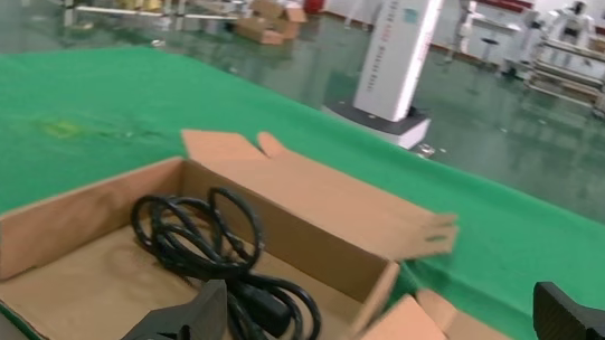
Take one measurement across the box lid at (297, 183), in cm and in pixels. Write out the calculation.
Real size ≈ 31.1 cm
Edges: (182, 133), (450, 250)
Apparent size = √((450 - 182)² + (250 - 133)²) = 292 px
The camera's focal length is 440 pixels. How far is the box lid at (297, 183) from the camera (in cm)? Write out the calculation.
Depth = focal length × real size / apparent size = 440 × 31.1 / 292 = 46.9 cm
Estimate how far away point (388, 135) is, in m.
2.38
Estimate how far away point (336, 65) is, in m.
4.68
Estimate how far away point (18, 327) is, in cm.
28.8
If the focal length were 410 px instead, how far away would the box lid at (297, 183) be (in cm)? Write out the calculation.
Depth = focal length × real size / apparent size = 410 × 31.1 / 292 = 43.7 cm
